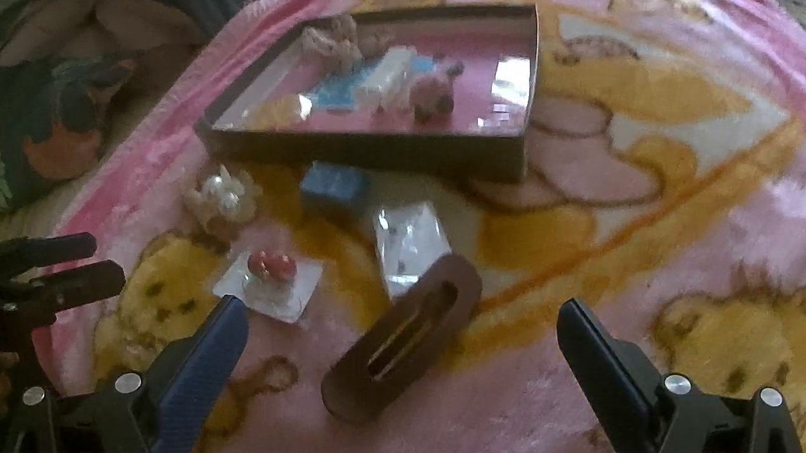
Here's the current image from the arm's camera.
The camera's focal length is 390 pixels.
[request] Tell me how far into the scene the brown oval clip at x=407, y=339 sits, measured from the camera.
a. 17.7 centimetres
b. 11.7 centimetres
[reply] a
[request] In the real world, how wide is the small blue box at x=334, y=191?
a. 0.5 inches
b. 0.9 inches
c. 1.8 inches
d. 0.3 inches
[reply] c
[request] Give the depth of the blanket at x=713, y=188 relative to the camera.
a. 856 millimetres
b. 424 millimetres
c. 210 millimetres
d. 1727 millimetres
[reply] c
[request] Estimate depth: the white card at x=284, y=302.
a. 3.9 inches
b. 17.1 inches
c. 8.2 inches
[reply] c
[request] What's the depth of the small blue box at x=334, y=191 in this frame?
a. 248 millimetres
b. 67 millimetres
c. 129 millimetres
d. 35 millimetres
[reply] a
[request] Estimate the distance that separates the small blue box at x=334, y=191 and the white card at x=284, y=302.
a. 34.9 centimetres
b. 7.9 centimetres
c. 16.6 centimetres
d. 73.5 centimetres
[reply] b
